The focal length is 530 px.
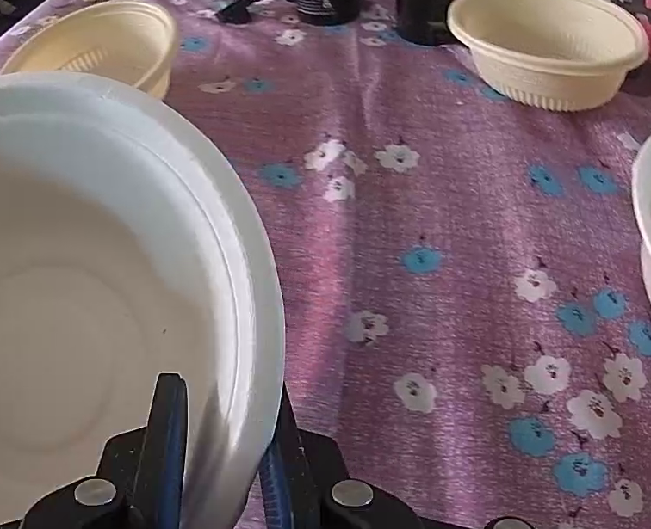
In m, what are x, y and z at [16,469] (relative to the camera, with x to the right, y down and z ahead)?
(-0.090, 0.064, 0.132)

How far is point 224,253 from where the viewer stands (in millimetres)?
109

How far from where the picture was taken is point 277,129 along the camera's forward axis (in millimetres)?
330

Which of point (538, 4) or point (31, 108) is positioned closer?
point (31, 108)

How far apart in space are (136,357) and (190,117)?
239 mm

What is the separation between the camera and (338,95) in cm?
34.4

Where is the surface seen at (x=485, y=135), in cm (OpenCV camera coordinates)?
(10.2, -7.8, 31.4)

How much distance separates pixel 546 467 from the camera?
0.19 meters

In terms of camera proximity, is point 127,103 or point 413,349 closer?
point 127,103

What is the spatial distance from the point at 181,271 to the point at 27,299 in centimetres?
5.7

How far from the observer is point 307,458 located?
0.300 ft

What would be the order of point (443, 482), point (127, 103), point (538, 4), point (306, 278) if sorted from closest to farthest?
point (127, 103), point (443, 482), point (306, 278), point (538, 4)

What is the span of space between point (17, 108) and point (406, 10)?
340 millimetres

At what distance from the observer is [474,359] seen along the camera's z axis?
0.22 meters

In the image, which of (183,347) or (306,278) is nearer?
(183,347)

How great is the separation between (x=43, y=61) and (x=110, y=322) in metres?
0.31

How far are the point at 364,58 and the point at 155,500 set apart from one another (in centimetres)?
36.1

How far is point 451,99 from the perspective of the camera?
33.9 centimetres

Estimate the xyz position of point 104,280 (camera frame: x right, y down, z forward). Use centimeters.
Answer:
(-6.6, 0.5, 15.0)

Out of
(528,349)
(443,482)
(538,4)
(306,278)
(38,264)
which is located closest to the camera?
(38,264)

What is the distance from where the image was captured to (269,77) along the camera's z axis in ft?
1.22

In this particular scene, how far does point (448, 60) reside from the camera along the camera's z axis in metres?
0.38

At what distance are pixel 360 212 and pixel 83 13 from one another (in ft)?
0.90
